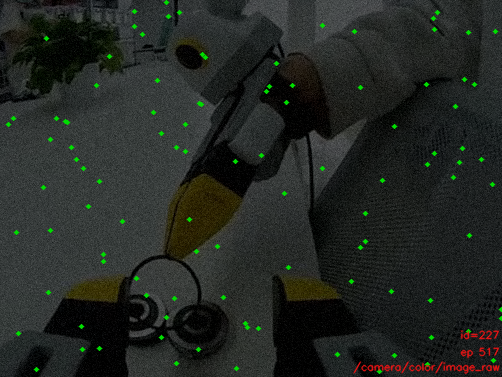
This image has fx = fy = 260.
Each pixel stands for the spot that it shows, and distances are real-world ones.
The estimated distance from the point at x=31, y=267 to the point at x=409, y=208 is 35 cm.
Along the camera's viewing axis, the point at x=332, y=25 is 446 cm out.
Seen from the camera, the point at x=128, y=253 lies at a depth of 22 cm.
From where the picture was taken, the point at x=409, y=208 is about 19 cm away.
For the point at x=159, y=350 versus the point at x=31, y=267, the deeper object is the point at x=31, y=267.
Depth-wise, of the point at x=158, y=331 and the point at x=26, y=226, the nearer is the point at x=158, y=331.
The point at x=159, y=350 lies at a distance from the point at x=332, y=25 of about 578 cm.
